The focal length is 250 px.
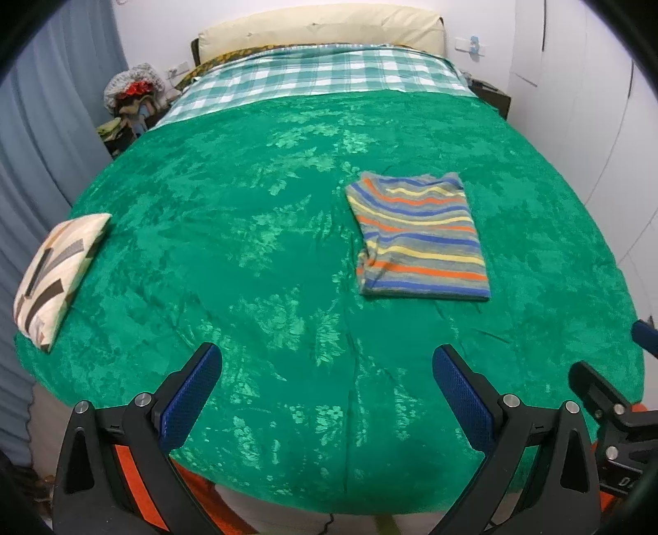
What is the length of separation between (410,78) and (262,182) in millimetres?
987

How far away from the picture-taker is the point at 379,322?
0.283 metres

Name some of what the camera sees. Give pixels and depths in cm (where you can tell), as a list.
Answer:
- green bedspread (246, 255): 35.2 cm
- checked sheet (329, 74): 93.9 cm
- patterned cream cushion (54, 271)
- small striped shirt (419, 236): 32.2 cm

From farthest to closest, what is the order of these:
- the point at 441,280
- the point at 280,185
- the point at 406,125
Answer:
the point at 406,125 → the point at 280,185 → the point at 441,280

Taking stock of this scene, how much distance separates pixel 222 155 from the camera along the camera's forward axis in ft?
1.792

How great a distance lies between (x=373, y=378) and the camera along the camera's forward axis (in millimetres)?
247

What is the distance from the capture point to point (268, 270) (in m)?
0.334

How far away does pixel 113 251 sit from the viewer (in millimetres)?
393

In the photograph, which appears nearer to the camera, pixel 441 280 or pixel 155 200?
pixel 441 280

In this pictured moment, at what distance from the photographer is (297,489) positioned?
181 millimetres

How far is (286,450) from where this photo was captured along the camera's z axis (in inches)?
8.13

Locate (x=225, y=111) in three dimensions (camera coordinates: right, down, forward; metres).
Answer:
(-0.390, -0.640, 0.804)

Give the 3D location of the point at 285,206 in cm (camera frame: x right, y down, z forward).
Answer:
(-6.3, -10.9, 40.5)

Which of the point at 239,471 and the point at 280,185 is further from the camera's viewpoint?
the point at 280,185

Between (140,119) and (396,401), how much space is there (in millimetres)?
2125

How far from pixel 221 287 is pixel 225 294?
0.56 inches

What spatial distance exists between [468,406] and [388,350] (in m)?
0.195

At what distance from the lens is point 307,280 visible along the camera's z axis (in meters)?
0.322
